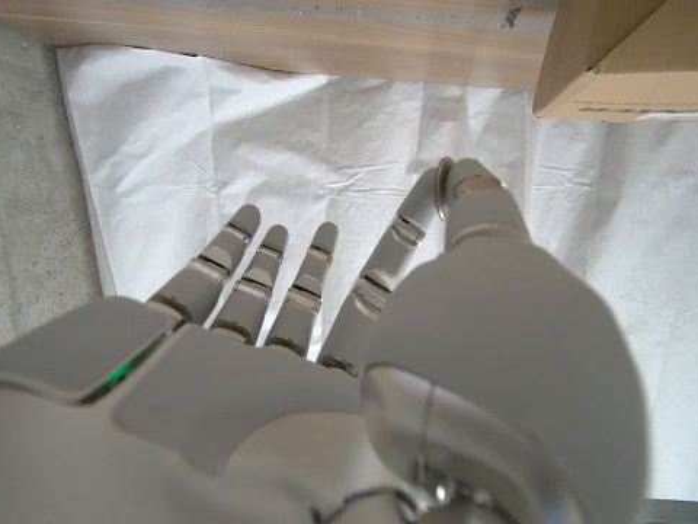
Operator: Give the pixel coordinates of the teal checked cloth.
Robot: No teal checked cloth in view, so I can't say.
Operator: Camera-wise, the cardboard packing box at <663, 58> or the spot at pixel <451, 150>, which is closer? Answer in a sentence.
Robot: That's the cardboard packing box at <663, 58>.
